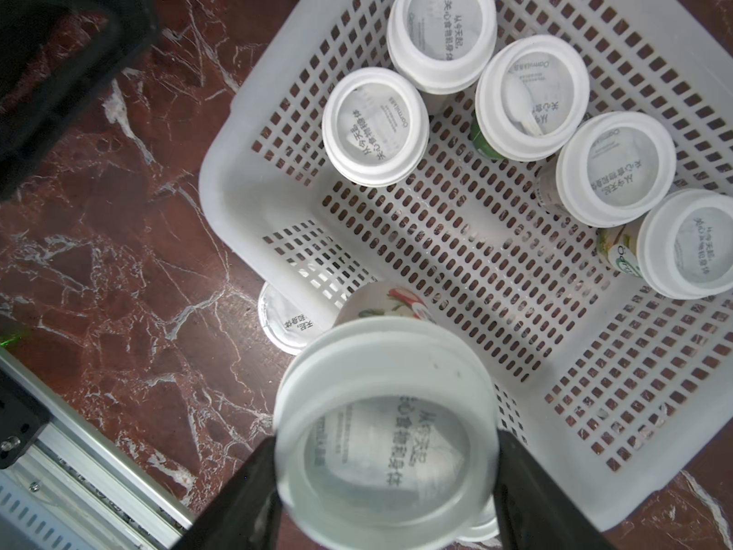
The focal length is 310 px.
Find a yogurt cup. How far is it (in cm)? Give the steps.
Position in the image: (387, 458)
Edge pixels: (274, 416), (495, 416)
Apparent span = 495 - 274 = 221 px
Physical span ~ 6.2 cm
Depth = focal length * physical span / apparent span = 310 * 6.2 / 221 = 8.7 cm
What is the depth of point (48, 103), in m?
0.098
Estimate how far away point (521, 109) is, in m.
0.204
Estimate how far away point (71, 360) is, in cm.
31.1
